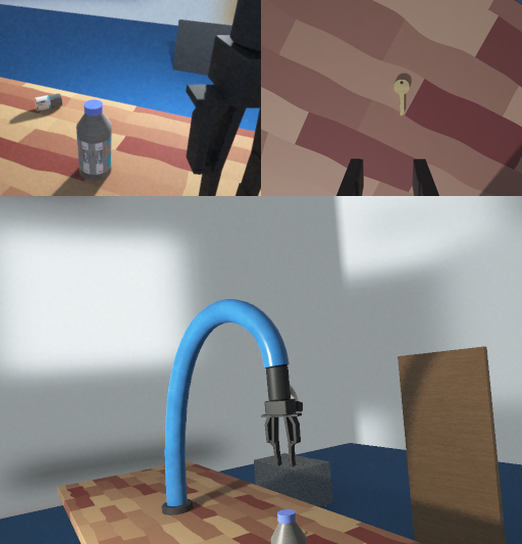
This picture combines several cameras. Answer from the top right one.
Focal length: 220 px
Could you estimate how far the key near column 401, row 92 is from the camera? In cm, please. Number only.

27.9

From this vantage point, how far off is the surface at column 319, row 16? In cm, please. Number only.

25.8

If I'm looking through this camera, how far away is the surface at column 416, row 91? In cm, please. Number only.

28.3

The key near column 401, row 92 from the surface at column 397, row 122, distance? In cm, please. Number only.

4.3

Give me the range from the camera to the surface at column 434, row 74. In cm, please. Number only.

27.7

